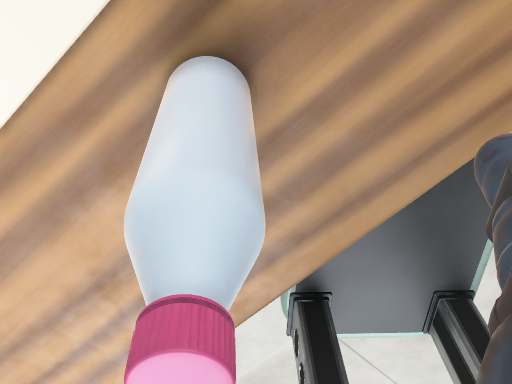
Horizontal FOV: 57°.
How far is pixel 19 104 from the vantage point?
1.081 feet

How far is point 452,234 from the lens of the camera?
3.460 ft

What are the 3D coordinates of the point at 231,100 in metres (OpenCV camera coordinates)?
(-0.014, -0.051, 0.262)

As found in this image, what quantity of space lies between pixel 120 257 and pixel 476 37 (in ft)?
1.074

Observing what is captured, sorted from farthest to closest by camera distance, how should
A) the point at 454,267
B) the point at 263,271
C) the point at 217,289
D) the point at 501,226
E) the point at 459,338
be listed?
1. the point at 454,267
2. the point at 459,338
3. the point at 263,271
4. the point at 217,289
5. the point at 501,226

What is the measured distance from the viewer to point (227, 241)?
170mm

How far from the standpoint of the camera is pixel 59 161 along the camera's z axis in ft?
1.183

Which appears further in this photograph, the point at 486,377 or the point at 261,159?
the point at 261,159

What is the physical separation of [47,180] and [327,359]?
0.763 m

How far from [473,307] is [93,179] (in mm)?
1016

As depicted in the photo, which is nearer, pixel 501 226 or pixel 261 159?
pixel 501 226

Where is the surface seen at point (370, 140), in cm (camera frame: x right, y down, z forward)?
(8.8, -4.0, 36.5)

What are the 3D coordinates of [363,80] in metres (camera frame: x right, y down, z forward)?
(0.077, -0.080, 0.340)

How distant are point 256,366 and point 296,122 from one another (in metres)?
1.451

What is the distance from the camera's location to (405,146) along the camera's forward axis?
1.212ft

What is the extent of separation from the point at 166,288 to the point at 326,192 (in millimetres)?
252

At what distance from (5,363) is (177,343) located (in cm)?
43.4

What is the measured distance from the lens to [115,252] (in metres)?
0.408

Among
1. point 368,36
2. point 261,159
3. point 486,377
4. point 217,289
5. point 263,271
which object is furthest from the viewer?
point 263,271

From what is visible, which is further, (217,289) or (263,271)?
(263,271)

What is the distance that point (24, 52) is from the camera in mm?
310

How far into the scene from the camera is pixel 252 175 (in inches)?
8.17

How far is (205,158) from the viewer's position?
7.60 inches
